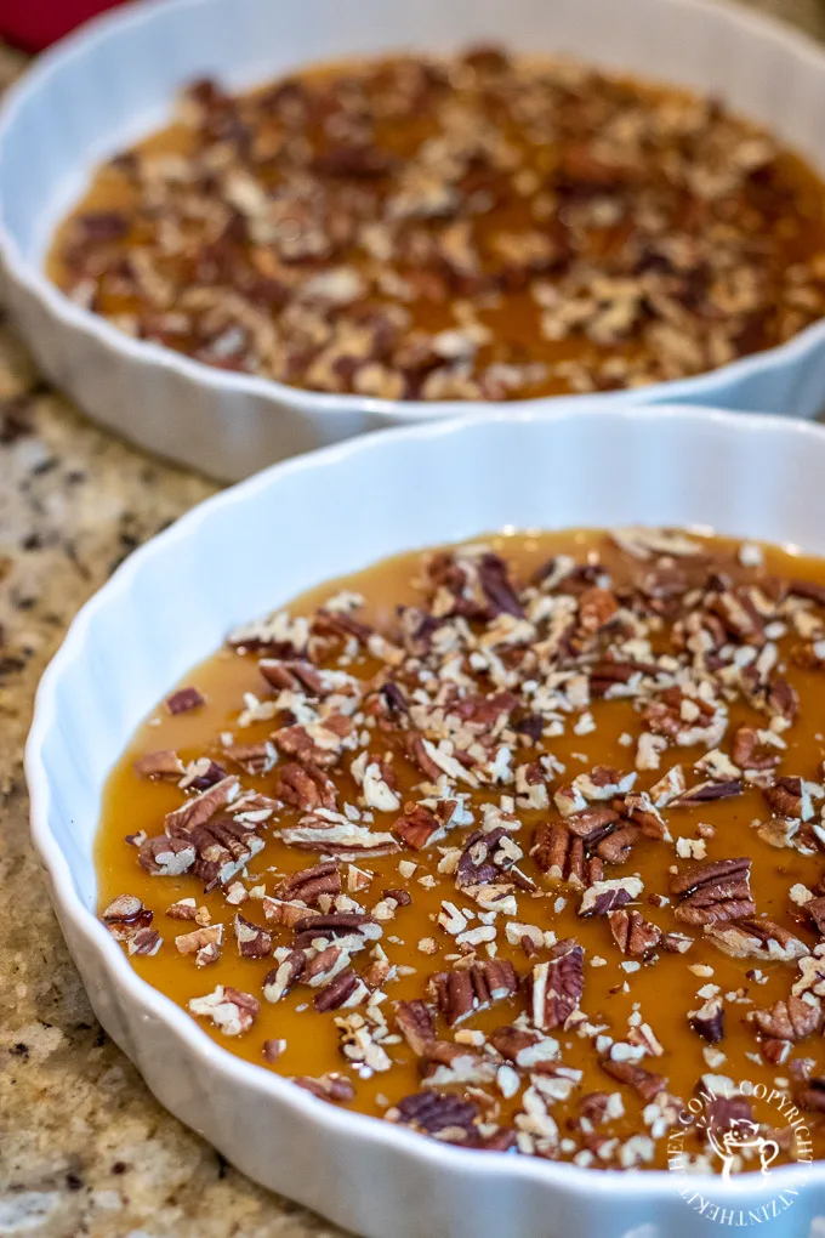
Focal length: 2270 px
Input: To pick up the chopped pecan at pixel column 336, row 836, how wide is it across?
Output: 0.9 cm
Input: how long the pecan piece at pixel column 756, row 940 is?
A: 1.1 cm
B: 2.3 cm
Output: B
Input: How wide is the pecan piece at pixel column 756, row 940, for grasping purposes?
Output: 0.8 cm
Input: Distance from the chopped pecan at pixel column 336, row 836 to the pecan piece at pixel column 756, row 940?
A: 36.5 cm
B: 9.9 cm
C: 19.0 cm
Output: B
Input: What depth would a depth sensor at the camera report for the chopped pecan at pixel column 336, row 836?
A: 80.5 cm
B: 33.9 cm
C: 52.2 cm
D: 124.1 cm
Output: C
Input: How long would the chopped pecan at pixel column 336, row 836 be if I held it up to a ruler?
A: 1.6 cm
B: 2.6 cm
Output: B
